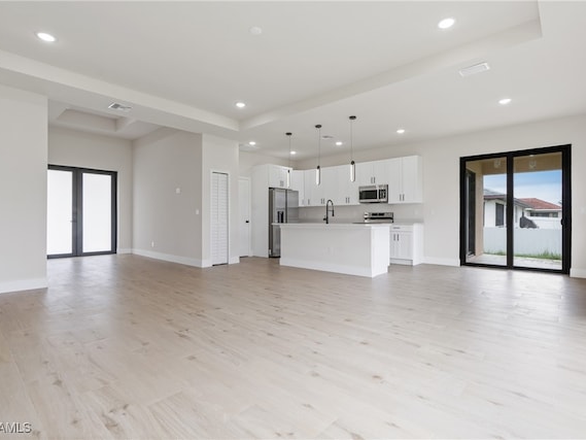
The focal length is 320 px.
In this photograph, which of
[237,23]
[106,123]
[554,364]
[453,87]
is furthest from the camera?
[106,123]

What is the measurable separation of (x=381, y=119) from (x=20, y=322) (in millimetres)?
5711

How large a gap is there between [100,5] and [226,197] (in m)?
4.49

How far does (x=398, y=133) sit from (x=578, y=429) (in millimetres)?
5860

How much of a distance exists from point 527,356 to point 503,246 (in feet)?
15.5

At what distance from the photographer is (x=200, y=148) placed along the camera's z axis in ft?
21.8

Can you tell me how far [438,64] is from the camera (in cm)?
375

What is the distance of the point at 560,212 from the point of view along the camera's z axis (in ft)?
18.8

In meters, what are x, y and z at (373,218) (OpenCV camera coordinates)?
(2.03, -0.03, 7.98)

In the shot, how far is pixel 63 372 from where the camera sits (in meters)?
2.07

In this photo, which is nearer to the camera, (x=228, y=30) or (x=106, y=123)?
(x=228, y=30)

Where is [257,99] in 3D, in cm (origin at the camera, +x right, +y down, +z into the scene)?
(-58, -198, 518)

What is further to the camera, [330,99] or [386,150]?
[386,150]

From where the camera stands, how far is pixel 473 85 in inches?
166

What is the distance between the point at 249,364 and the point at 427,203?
615 cm

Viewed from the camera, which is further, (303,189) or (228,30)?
(303,189)

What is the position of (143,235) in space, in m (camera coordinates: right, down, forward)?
(-4.01, 0.41, 8.41)

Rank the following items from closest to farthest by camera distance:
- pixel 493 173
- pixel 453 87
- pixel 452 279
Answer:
1. pixel 453 87
2. pixel 452 279
3. pixel 493 173

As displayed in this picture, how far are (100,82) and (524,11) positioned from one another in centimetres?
512

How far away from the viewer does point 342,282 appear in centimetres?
495

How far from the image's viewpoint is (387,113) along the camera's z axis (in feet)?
17.6

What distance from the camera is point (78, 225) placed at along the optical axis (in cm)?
800

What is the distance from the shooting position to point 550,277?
5351mm
